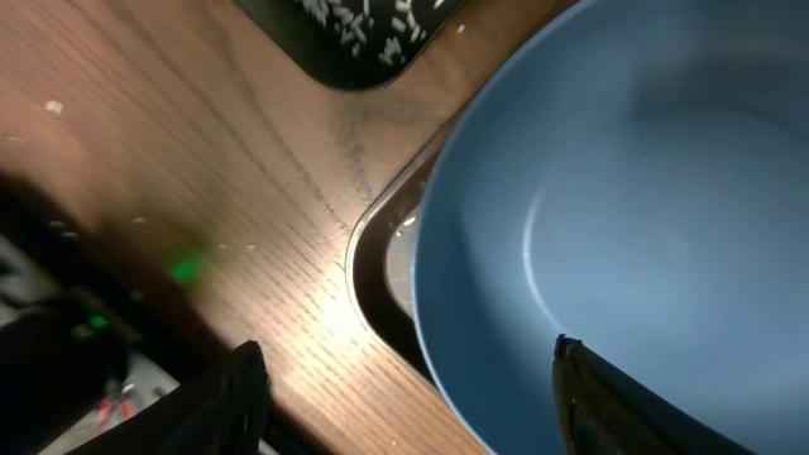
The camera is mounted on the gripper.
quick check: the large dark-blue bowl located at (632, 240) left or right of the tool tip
Right

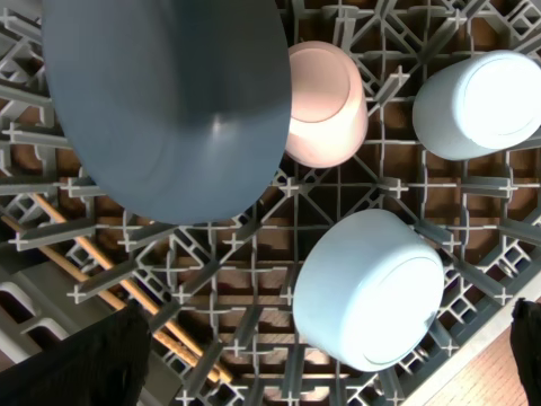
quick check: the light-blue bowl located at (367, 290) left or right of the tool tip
Right

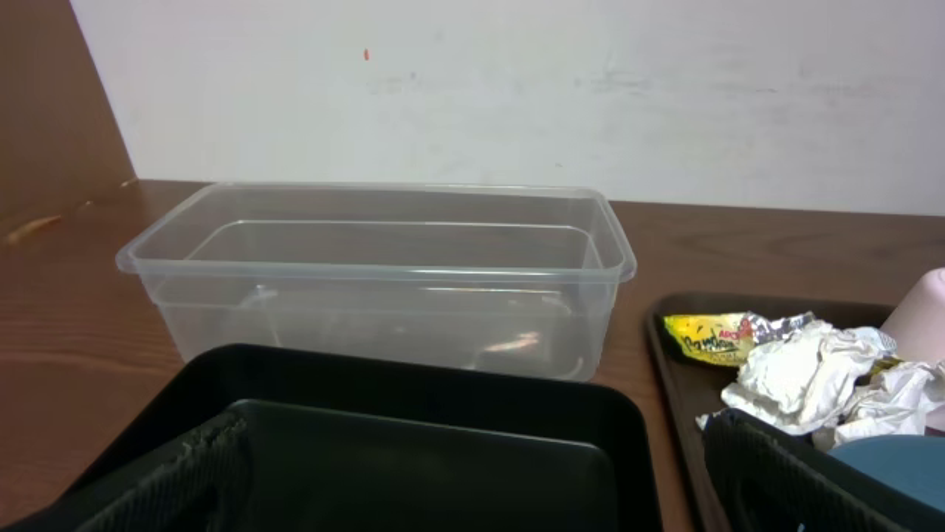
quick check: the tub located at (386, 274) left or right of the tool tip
Left

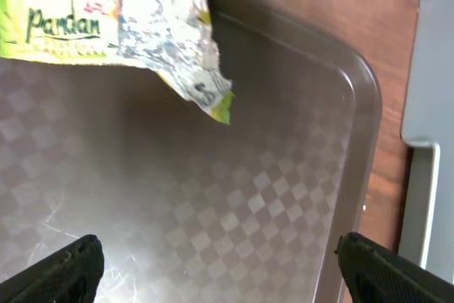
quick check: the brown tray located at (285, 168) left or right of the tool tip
Right

